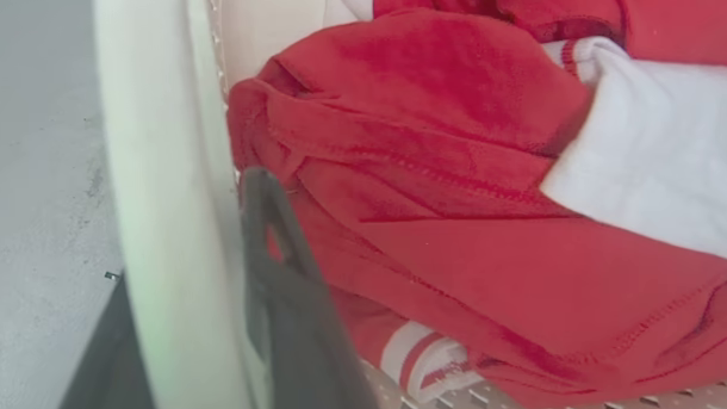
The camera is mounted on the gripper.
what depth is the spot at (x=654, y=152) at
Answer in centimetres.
23.3 cm
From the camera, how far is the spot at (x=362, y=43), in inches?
9.4 in
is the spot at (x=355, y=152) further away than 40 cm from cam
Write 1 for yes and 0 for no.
0
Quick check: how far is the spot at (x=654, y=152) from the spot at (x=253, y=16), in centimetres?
17.6 cm
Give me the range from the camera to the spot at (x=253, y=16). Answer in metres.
0.275 m
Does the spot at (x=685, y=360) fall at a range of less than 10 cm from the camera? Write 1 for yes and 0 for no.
0
